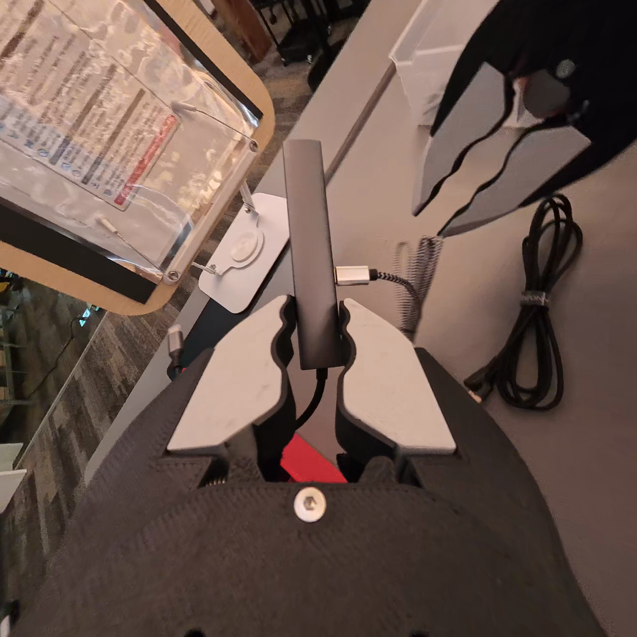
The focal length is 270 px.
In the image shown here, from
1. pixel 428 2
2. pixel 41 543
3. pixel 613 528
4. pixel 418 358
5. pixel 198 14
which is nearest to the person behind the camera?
pixel 418 358

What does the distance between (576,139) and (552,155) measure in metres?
0.010

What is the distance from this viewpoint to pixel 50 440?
222.0 centimetres

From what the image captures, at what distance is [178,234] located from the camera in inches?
13.07

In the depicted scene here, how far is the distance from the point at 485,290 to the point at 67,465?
2.847m

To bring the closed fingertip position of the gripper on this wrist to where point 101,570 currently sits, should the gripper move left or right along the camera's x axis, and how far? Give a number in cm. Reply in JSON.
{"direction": "left", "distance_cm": 3.4}

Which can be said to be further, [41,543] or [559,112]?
[41,543]

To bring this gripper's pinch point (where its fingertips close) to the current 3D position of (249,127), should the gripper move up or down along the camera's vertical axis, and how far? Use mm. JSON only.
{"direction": "up", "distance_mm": 233}

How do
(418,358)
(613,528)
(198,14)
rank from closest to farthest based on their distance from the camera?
(418,358)
(613,528)
(198,14)

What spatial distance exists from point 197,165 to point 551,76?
33.1 centimetres

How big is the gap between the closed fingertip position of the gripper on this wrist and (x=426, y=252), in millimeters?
132

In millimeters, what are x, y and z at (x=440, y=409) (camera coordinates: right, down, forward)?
(33, 25, 72)

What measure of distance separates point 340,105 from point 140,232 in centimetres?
43.3

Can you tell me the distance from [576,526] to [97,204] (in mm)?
526

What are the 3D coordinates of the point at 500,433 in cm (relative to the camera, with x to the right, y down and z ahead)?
(4.5, 2.8, 6.6)

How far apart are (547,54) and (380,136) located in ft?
1.125

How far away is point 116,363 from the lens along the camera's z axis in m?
2.050

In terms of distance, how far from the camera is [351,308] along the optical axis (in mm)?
115

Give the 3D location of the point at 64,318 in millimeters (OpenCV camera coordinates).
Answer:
(-2789, -2, 2931)

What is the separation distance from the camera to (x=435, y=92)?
332mm

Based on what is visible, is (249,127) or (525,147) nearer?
(525,147)

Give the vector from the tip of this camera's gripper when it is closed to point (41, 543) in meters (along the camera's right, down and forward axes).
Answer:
(-1.893, 1.548, 1.683)

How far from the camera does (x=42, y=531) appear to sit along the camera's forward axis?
6.114ft

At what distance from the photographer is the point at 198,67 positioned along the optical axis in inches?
11.85

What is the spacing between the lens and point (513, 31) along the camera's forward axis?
12.9cm

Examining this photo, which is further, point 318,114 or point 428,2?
point 318,114

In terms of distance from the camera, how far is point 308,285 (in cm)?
13.3
